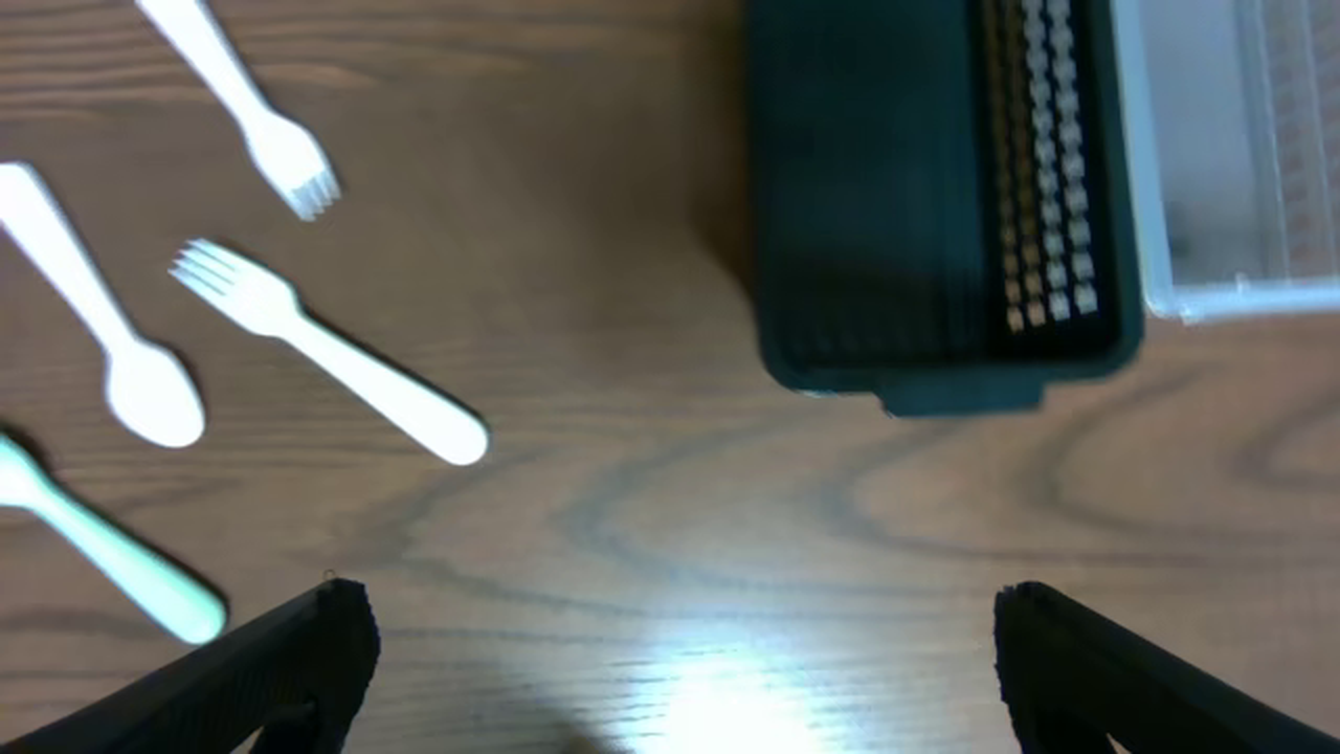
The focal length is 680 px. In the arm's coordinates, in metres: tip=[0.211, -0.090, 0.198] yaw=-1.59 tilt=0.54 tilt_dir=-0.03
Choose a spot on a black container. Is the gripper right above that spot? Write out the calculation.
Black container: pixel (943, 212)
Going straight down, the gripper lands at: (669, 493)
Offset right in the picture ≈ 0.123 m
Offset up in the picture ≈ 0.129 m
Picture right, in the arm's axes = (cos(yaw), sin(yaw)) = (cos(-1.59), sin(-1.59)) = (-0.019, -1.000)
Picture up, in the arm's axes = (-sin(yaw), cos(yaw)) = (1.000, -0.019)
Move = offset right · picture right + offset up · picture up = 0.123 · (-0.019, -1.000) + 0.129 · (1.000, -0.019) = (0.127, -0.125) m
Target = tip + move = (0.211, -0.090) + (0.127, -0.125) = (0.338, -0.215) m
Distance to move = √(0.127² + (-0.125)²) = 0.178 m
Lined up (within 0.02 m)? 0.178 ≥ 0.02, so no
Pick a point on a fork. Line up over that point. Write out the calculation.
Fork: pixel (325, 346)
Going straight down, the gripper lands at: (669, 493)
Offset right in the picture ≈ -0.158 m
Offset up in the picture ≈ 0.065 m
Picture right, in the arm's axes = (cos(yaw), sin(yaw)) = (cos(-1.59), sin(-1.59)) = (-0.019, -1.000)
Picture up, in the arm's axes = (-sin(yaw), cos(yaw)) = (1.000, -0.019)
Move = offset right · picture right + offset up · picture up = -0.158 · (-0.019, -1.000) + 0.065 · (1.000, -0.019) = (0.068, 0.157) m
Target = tip + move = (0.211, -0.090) + (0.068, 0.157) = (0.279, 0.067) m
Distance to move = √(0.068² + 0.157²) = 0.171 m
Lined up before the move (within 0.02 m)? 0.171 ≥ 0.02, so no
